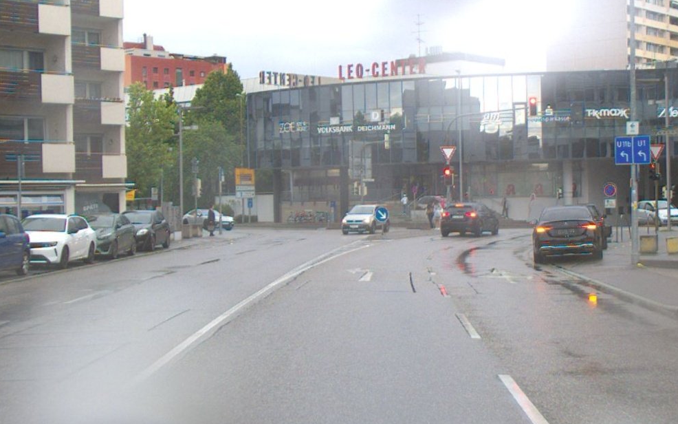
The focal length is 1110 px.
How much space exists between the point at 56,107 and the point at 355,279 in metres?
28.8

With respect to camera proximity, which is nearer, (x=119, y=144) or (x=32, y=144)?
(x=32, y=144)

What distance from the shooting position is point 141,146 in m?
71.3

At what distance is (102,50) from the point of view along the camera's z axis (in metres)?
59.8

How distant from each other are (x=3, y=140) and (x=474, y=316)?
40.4 meters

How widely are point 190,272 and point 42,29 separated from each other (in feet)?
75.5

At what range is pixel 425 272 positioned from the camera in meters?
25.5

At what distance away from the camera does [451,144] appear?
58.7 m

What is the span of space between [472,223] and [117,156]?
2182 cm

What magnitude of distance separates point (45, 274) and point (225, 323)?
51.6ft

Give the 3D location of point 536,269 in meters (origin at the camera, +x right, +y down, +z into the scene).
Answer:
(4.81, 1.34, 26.93)

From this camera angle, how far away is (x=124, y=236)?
124 ft

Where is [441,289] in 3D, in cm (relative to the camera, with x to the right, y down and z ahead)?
(193, 138, 2079)

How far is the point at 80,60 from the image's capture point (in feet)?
194

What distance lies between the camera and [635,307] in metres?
17.2

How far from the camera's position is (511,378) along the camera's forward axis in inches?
388

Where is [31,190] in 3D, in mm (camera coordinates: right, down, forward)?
(-12776, -857, 46534)

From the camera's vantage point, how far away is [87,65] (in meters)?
59.3

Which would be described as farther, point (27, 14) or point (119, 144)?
point (119, 144)

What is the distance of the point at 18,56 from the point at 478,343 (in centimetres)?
3956
